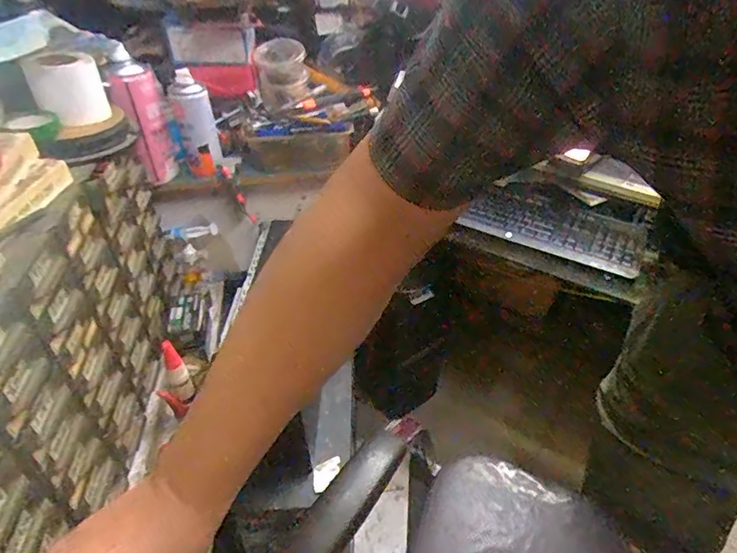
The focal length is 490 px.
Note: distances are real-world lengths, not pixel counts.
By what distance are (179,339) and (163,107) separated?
352 mm

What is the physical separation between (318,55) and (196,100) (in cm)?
44.4

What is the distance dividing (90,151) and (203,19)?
288 millimetres

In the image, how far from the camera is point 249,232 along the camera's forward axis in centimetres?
92.9

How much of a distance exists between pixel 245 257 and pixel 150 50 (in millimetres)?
369

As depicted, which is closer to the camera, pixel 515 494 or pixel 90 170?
pixel 90 170

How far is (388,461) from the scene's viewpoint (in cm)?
53.0

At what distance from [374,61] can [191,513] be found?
2.865ft

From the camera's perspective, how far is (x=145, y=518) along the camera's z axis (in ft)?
1.10

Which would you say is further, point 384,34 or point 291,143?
point 384,34

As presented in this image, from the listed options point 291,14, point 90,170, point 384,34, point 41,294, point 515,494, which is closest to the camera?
point 41,294

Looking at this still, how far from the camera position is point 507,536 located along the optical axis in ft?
2.20

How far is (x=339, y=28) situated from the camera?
1.07 meters

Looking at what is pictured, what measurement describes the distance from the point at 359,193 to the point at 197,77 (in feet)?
1.78

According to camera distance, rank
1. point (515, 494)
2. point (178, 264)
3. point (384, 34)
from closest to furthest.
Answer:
1. point (515, 494)
2. point (178, 264)
3. point (384, 34)

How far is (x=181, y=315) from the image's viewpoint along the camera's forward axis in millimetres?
777

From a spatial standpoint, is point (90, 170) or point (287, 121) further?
point (287, 121)

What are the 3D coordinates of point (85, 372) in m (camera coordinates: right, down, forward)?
(-0.292, 0.100, 0.546)

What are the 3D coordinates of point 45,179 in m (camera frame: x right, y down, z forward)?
(-0.325, -0.099, 0.535)

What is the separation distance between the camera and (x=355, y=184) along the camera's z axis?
34.8 cm

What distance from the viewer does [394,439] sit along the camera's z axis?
0.56m

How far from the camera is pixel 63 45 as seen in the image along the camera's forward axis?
1.988 ft

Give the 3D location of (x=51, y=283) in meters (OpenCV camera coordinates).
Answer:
(-0.286, 0.007, 0.481)
